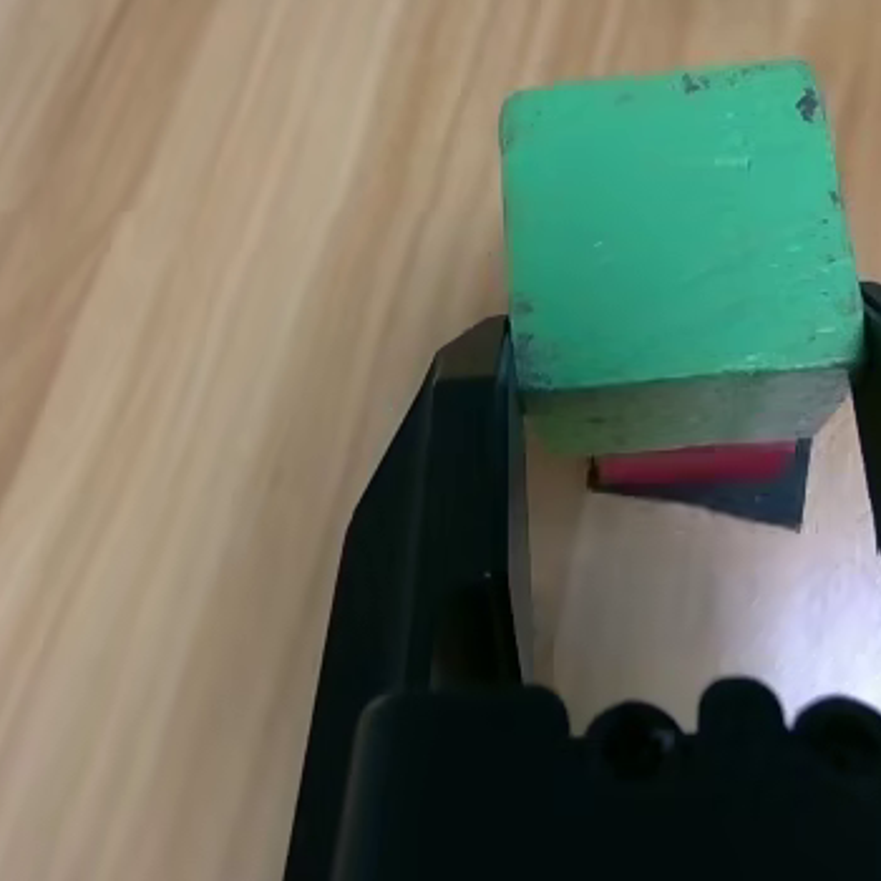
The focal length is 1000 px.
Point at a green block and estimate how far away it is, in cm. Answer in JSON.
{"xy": [685, 293], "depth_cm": 11.7}
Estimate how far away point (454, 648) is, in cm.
8.2
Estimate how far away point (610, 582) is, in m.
0.224
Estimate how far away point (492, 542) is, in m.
0.087
